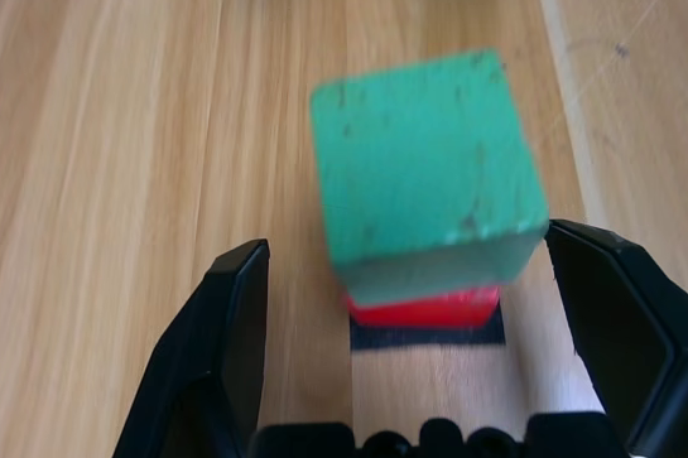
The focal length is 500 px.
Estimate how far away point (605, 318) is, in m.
0.10
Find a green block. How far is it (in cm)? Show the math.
Position in the image: (436, 208)
Edge pixels: (322, 201), (530, 159)
Apparent size = √((530 − 322)² + (201 − 159)²) = 212 px
Physical size ≈ 4.0 cm
Depth = focal length × physical size ÷ apparent size = 500 × 4.0 ÷ 212 = 9.4 cm
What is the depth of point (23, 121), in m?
0.22
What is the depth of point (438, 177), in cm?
9.4
